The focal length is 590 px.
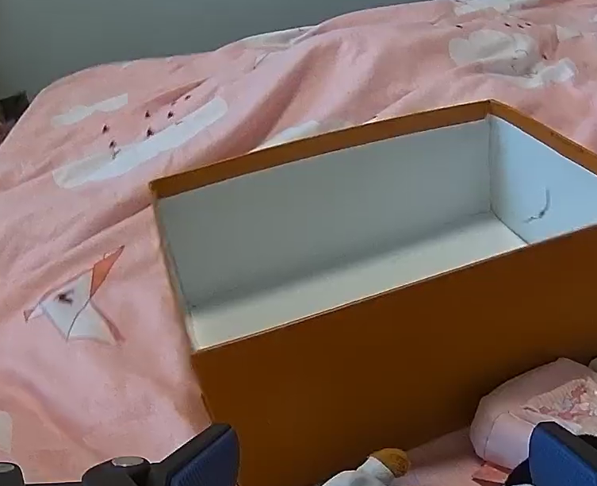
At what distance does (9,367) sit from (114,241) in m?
0.169

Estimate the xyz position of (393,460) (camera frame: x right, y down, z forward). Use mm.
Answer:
(46, 109, 281)

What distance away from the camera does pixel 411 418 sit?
12.70 inches

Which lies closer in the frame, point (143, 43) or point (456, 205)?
point (456, 205)

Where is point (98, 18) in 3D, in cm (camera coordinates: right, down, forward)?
(-75.5, -82.8, 200.1)

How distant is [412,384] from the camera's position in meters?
0.309

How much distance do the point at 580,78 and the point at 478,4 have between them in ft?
1.951

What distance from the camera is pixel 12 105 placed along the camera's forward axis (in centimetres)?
210.8

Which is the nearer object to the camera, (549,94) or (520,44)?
(549,94)

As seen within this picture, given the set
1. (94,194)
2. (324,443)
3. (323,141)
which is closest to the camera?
(324,443)

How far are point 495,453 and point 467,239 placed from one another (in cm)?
25.3

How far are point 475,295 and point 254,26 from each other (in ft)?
6.562

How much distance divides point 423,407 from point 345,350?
75mm

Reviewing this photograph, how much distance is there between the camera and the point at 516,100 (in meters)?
0.660

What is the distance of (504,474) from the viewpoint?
0.294 meters

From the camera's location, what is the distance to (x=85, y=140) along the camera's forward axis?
872mm

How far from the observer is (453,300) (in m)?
0.290

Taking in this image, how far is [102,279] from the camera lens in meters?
0.516

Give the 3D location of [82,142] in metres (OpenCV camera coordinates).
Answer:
(-0.336, -0.157, 0.867)

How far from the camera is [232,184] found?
0.459 metres

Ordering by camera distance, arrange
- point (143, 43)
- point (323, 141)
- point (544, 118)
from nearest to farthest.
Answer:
point (323, 141)
point (544, 118)
point (143, 43)

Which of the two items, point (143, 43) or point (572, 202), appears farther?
point (143, 43)

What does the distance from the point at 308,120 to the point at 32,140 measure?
1.700 ft
